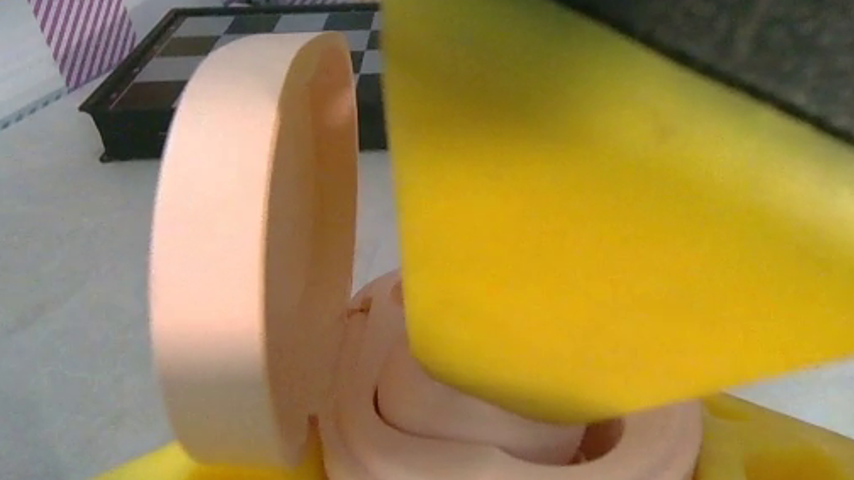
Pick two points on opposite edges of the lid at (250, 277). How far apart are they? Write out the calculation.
Real size ≈ 3.7 cm
Opposite edges: (243, 462), (261, 36)
Size in pixels = √((261 - 243)² + (462 - 36)²) = 426 px
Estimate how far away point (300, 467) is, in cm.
6.1
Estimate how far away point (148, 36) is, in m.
0.526
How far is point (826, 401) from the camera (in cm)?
29.6
